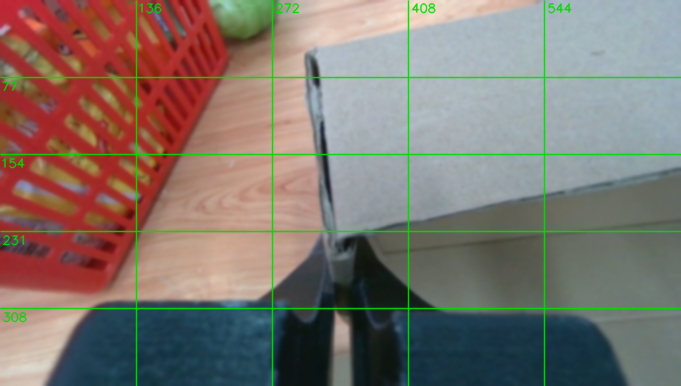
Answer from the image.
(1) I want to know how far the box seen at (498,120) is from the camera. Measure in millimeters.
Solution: 86 millimetres
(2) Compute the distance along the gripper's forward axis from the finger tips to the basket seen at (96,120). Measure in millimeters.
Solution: 93 millimetres
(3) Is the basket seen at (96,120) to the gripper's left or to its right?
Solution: left
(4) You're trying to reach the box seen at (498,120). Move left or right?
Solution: right
